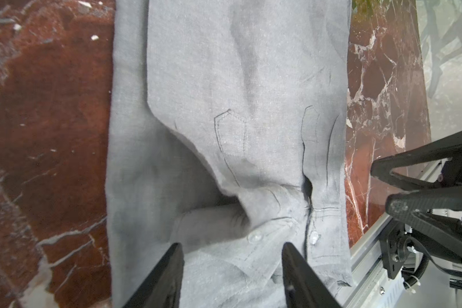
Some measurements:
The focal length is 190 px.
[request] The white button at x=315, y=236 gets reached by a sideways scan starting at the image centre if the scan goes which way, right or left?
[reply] Right.
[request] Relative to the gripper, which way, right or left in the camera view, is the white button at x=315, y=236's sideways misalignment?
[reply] Right.
